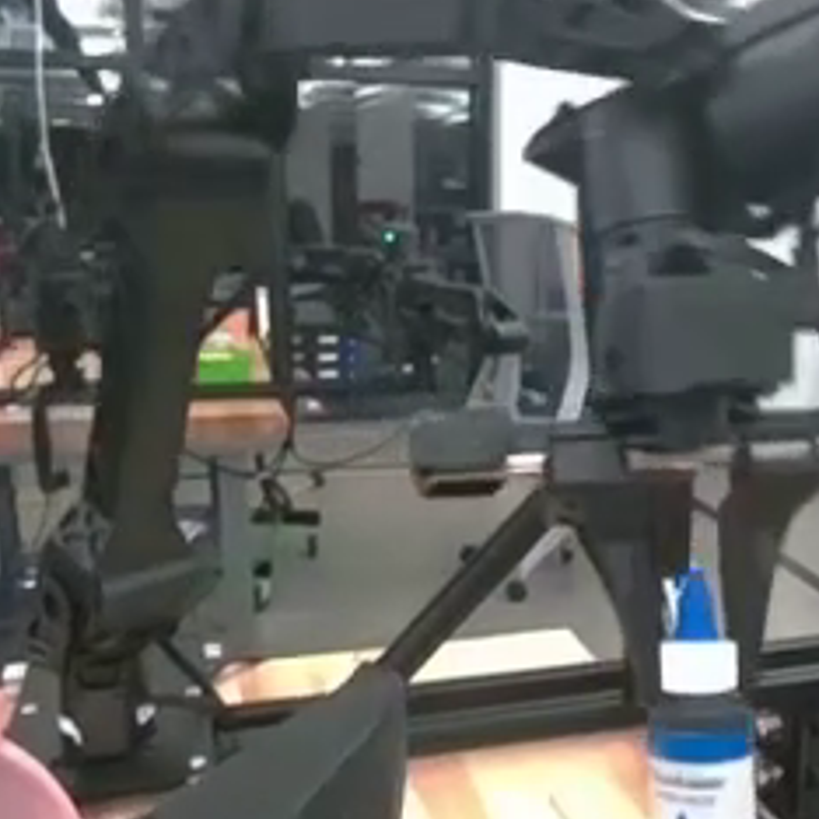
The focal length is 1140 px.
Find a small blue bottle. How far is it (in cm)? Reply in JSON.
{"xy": [701, 719], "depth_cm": 37.2}
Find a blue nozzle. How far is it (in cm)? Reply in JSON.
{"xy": [694, 596], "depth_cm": 37.7}
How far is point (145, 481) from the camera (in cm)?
62.9
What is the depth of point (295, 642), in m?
2.709
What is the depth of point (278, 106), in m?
0.529
